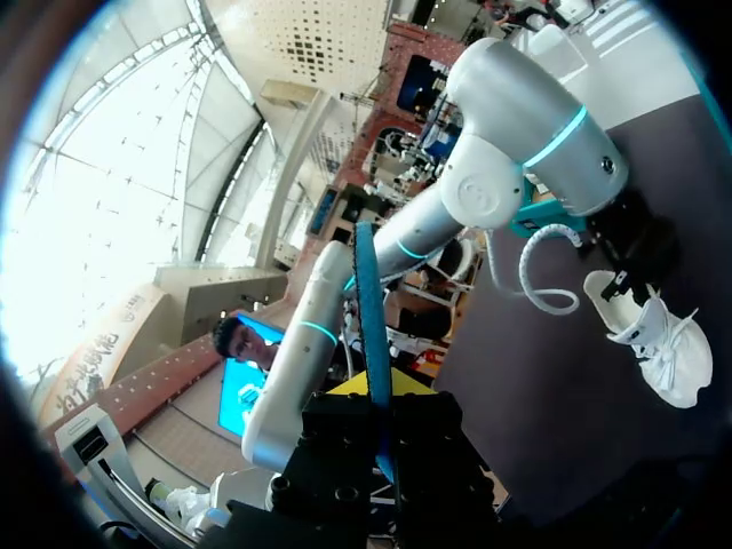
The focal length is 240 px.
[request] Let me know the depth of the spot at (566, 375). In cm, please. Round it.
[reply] About 37cm.
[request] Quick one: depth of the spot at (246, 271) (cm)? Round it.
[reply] About 650cm from the camera.
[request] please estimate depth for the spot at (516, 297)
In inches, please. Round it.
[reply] Approximately 26in.
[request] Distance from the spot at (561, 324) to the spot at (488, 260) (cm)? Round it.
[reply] Somewhere around 47cm.
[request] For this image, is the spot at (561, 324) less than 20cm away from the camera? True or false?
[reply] False.
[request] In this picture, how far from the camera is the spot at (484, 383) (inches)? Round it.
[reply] Around 25in.
